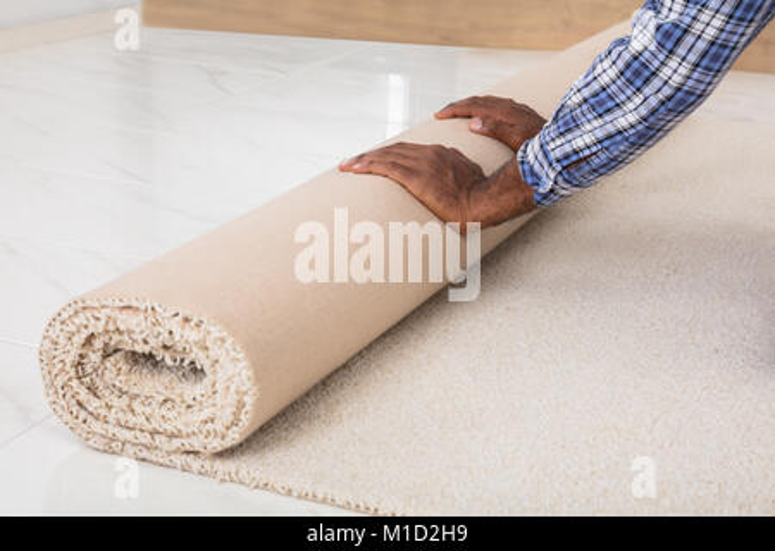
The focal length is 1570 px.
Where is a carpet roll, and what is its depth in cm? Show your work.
Position in the image: (247, 305)
Endpoints: (71, 424), (619, 31)
Size in the image = sqrt((619 - 71)**2 + (424 - 31)**2) = 674 px
Physical size ~ 70.0 cm
Depth = focal length * physical size / size in the image = 1570 * 70.0 / 674 = 163.1 cm
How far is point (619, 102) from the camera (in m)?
1.81
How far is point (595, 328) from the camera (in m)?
1.90
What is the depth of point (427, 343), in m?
1.85
